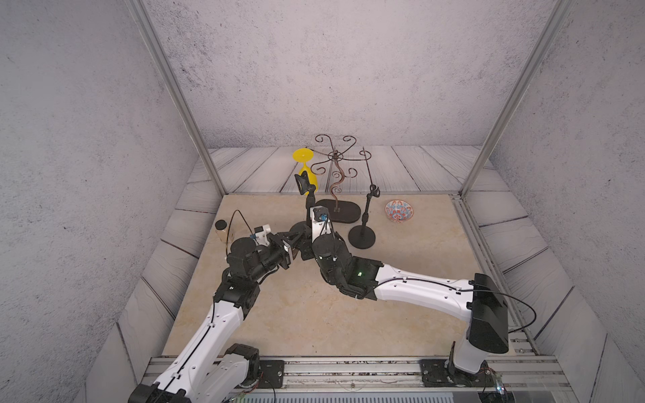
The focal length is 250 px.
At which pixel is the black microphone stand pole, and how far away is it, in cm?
(373, 189), 92.4 cm
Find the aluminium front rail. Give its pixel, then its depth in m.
(302, 374), 0.757 m
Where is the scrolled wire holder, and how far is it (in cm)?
(336, 157), 92.0 cm
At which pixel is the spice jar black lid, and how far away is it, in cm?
(221, 224), 100.1 cm
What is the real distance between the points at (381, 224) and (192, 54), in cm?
93.1
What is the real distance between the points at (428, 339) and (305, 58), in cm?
99.4
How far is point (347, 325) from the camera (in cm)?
84.0
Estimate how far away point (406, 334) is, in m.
0.82
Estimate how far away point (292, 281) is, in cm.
94.6
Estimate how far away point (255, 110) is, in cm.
96.3
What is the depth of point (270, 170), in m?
1.17
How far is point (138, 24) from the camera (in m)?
0.73
